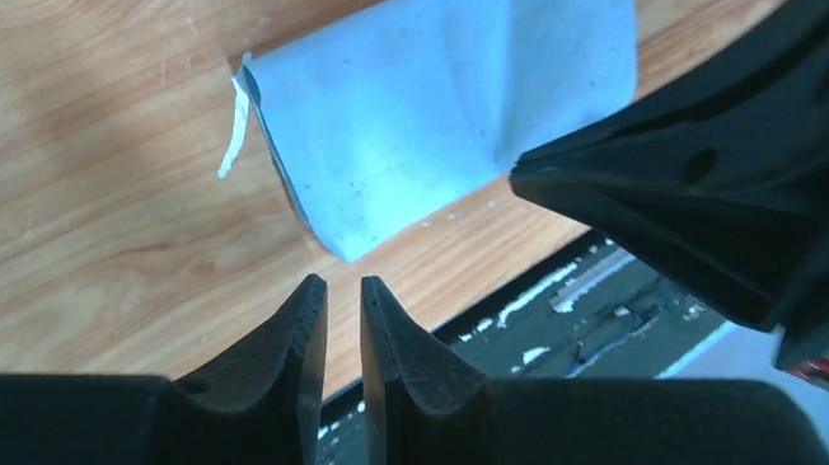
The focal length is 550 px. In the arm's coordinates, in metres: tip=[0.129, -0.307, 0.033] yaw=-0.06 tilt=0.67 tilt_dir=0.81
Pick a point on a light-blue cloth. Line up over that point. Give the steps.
Light-blue cloth: pixel (421, 90)
Where the gripper would land: (303, 247)
Offset right in the image ≈ 0.038 m
Offset up in the image ≈ 0.046 m
Image right, in the arm's axes = (cos(yaw), sin(yaw)) = (cos(-0.06), sin(-0.06)) = (0.998, -0.060)
Image up, in the arm's axes = (-sin(yaw), cos(yaw)) = (0.060, 0.998)
Move = offset right * image right + offset up * image up = 0.038 * (0.998, -0.060) + 0.046 * (0.060, 0.998) = (0.041, 0.044) m
Goal = tip + move = (0.129, -0.307) + (0.041, 0.044) = (0.170, -0.263) m
Distance to move = sqrt(0.041^2 + 0.044^2) = 0.060 m
Lined up already (within 0.02 m)? 0.060 >= 0.02, so no
